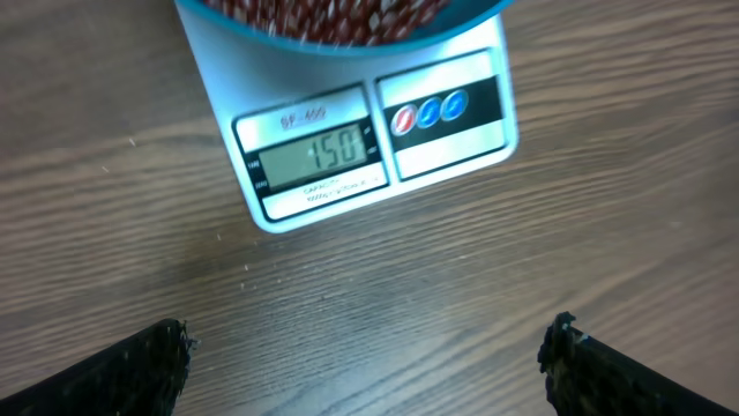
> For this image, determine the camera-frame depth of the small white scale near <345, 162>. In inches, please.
7.8 in
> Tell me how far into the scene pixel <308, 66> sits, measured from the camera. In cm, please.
18.3 cm
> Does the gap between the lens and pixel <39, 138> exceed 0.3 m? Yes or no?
No
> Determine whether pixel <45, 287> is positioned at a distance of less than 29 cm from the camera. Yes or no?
Yes
